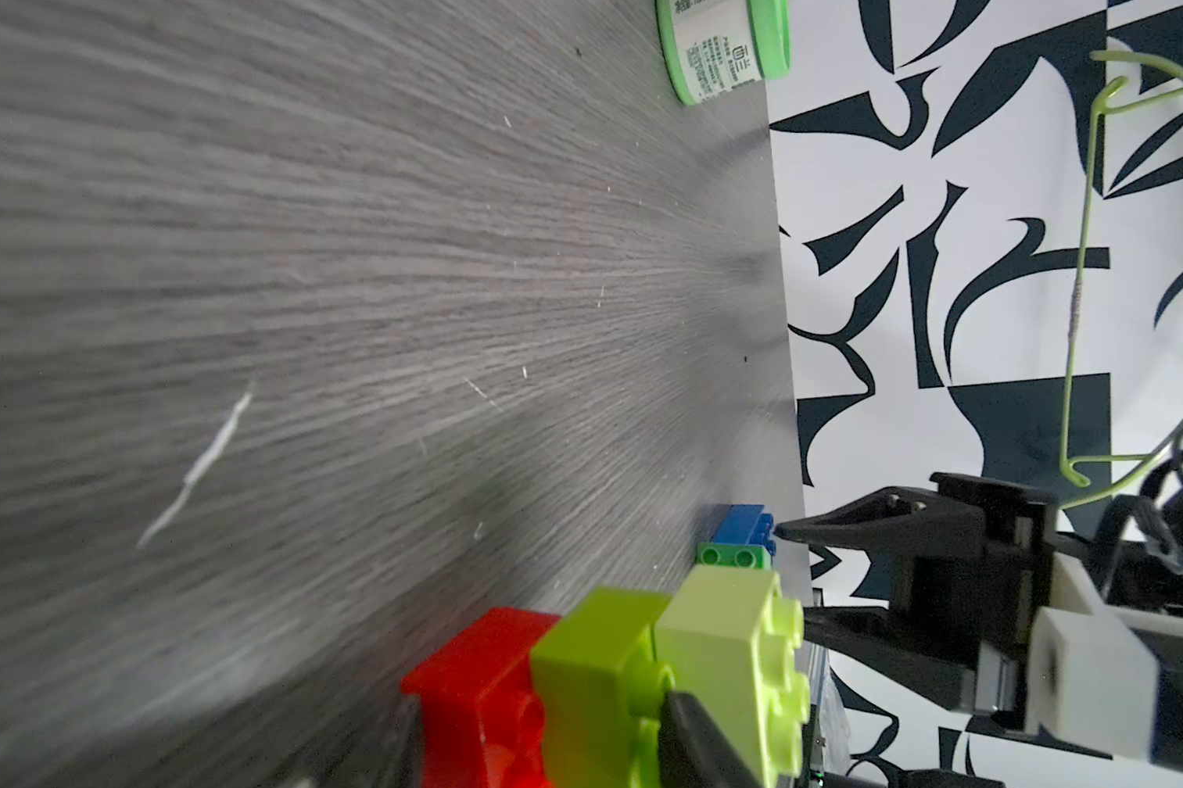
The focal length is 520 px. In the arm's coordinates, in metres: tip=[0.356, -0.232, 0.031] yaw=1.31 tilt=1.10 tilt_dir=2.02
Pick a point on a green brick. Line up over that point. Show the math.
Green brick: at (600, 678)
Where the gripper would land: (523, 730)
Gap right in the picture ≈ -0.003 m
Gap up in the picture ≈ 0.012 m
Picture right, in the arm's axes = (cos(yaw), sin(yaw)) = (cos(1.31), sin(1.31)) = (0.258, 0.966)
Picture up, in the arm's axes = (-sin(yaw), cos(yaw)) = (-0.966, 0.258)
Move = gap right × picture right + gap up × picture up = -0.003 × (0.258, 0.966) + 0.012 × (-0.966, 0.258) = (-0.012, 0.000) m
Target = tip + move = (0.356, -0.232) + (-0.012, 0.000) = (0.344, -0.232) m
Length of the move = √((-0.012)² + 0.000²) = 0.012 m
Already lined up (within 0.02 m)? 0.012 < 0.02, so yes
